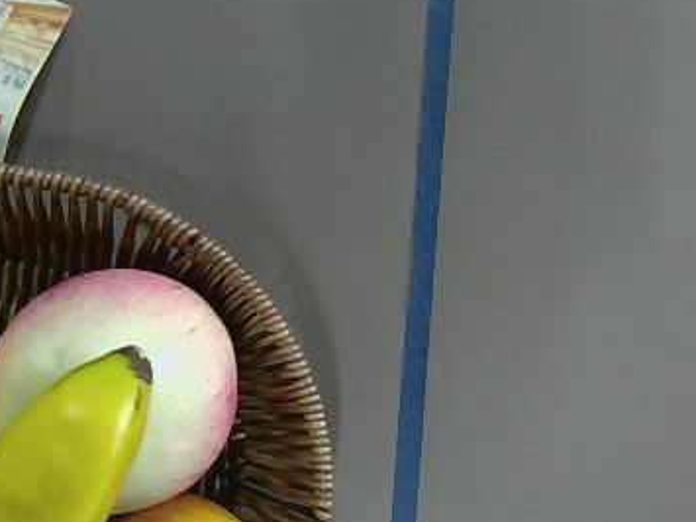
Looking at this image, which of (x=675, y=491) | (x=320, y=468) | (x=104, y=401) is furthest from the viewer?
(x=675, y=491)

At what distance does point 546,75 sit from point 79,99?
186 millimetres

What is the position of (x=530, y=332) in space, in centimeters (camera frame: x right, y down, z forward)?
(7.4, 2.9, 36.3)

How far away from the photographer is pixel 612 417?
0.362m

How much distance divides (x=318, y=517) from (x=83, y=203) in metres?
0.141

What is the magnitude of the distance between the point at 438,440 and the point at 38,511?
0.555ft

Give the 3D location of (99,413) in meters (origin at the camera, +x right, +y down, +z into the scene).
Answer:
(-0.069, 0.043, 0.255)

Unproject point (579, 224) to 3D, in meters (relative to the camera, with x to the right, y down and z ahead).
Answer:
(0.093, -0.015, 0.363)

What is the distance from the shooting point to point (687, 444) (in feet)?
1.183

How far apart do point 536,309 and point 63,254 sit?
0.614ft

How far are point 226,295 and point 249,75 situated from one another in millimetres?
94

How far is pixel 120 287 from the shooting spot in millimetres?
304

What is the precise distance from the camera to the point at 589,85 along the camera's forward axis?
36.3cm

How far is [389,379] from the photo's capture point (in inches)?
14.33

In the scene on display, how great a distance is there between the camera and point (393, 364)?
36.4 centimetres

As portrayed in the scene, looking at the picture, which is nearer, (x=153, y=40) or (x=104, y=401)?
(x=104, y=401)

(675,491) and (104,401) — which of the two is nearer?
(104,401)

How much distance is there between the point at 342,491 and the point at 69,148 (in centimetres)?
17.6

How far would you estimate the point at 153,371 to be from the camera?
289 millimetres

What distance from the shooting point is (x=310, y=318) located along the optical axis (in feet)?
1.197

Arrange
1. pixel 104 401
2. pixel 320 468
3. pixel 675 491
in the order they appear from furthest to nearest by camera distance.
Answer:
pixel 675 491
pixel 320 468
pixel 104 401

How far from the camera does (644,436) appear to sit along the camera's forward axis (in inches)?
14.22

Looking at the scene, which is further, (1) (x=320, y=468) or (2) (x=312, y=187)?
(2) (x=312, y=187)
